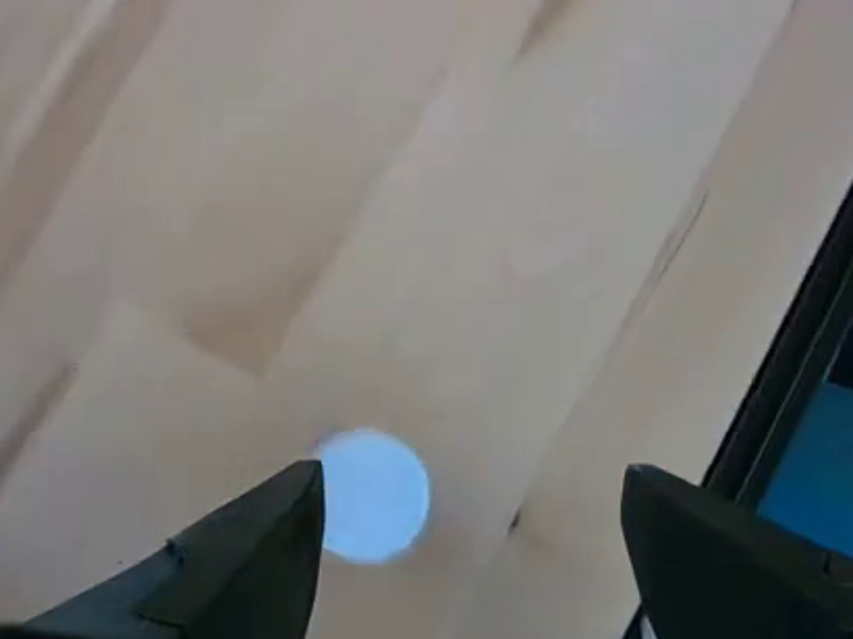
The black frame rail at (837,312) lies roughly 183 mm from the fingertips.
